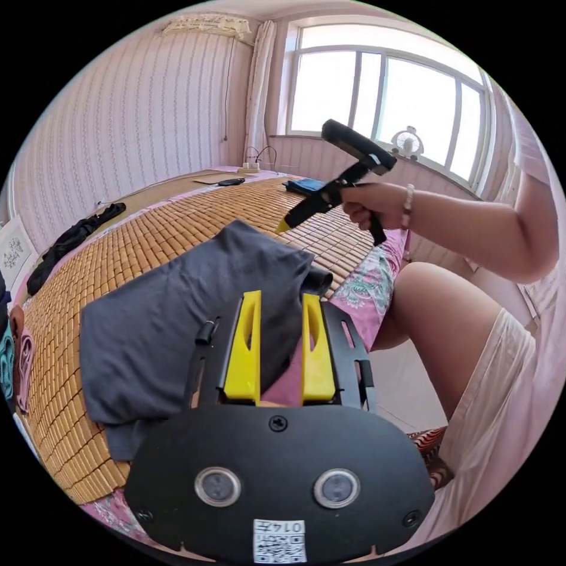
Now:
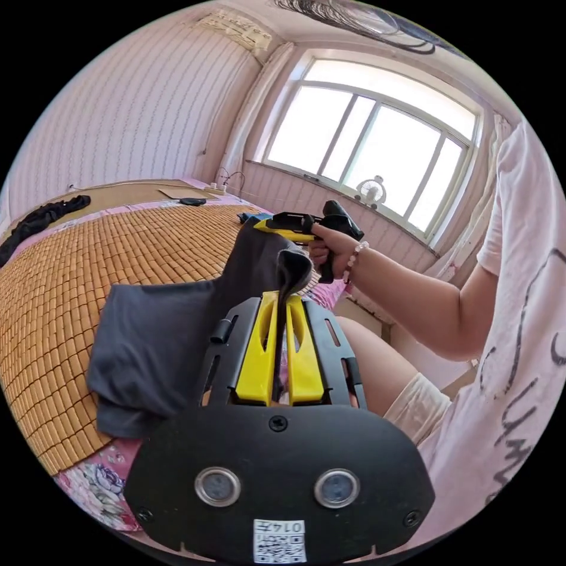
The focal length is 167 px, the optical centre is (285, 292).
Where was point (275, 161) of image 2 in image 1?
[299, 130]
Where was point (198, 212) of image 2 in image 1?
[241, 188]
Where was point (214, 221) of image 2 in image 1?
[260, 193]
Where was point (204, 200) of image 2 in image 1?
[242, 179]
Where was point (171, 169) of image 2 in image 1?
[197, 162]
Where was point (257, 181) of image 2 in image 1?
[287, 153]
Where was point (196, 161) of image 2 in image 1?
[220, 148]
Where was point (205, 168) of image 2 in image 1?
[231, 153]
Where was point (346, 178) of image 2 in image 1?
[378, 133]
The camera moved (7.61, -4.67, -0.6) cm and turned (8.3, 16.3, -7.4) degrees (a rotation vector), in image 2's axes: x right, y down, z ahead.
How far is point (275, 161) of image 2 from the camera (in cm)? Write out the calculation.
In image 1: (299, 130)
Lens distortion: too large to triangulate
Depth ≈ 162.0 cm
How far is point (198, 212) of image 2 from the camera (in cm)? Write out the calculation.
In image 1: (241, 188)
Lens distortion: too large to triangulate
Depth ≈ 74.6 cm
